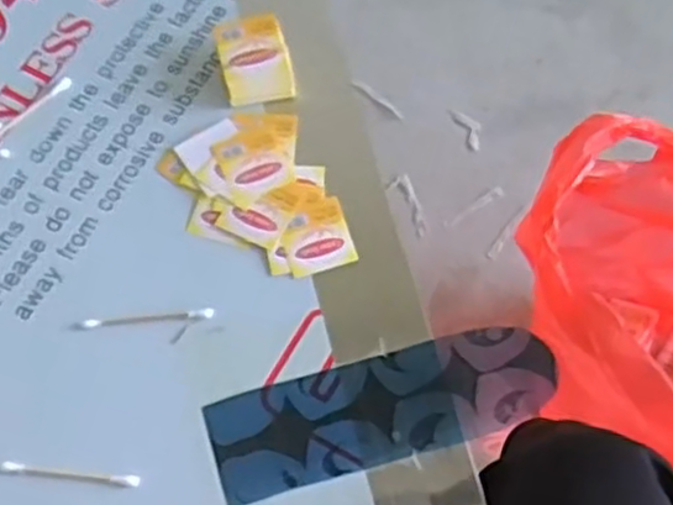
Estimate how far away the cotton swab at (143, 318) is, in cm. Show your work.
Endpoints: (73, 328), (215, 313)
Real size ≈ 8.1 cm
Apparent size = sqrt((215 - 73)^2 + (328 - 313)^2) = 143 px
Focal length ≈ 830 px
Depth = focal length * real size / apparent size = 830 * 8.1 / 143 = 47.0 cm
